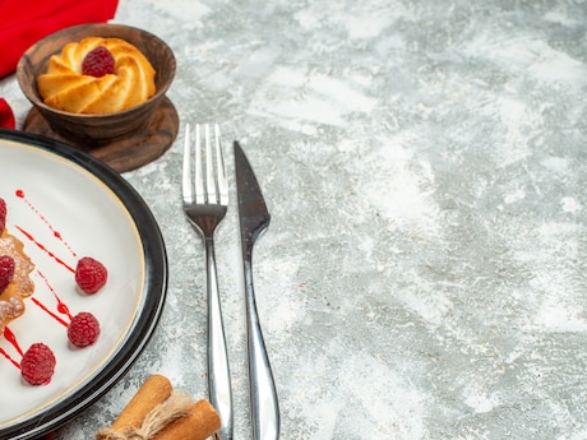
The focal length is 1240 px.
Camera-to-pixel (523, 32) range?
86.1 centimetres
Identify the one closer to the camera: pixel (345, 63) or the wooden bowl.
the wooden bowl
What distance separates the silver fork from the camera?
70.5 centimetres
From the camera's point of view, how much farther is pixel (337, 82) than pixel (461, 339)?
15.1 centimetres
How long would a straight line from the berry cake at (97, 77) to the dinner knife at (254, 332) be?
19.0 centimetres
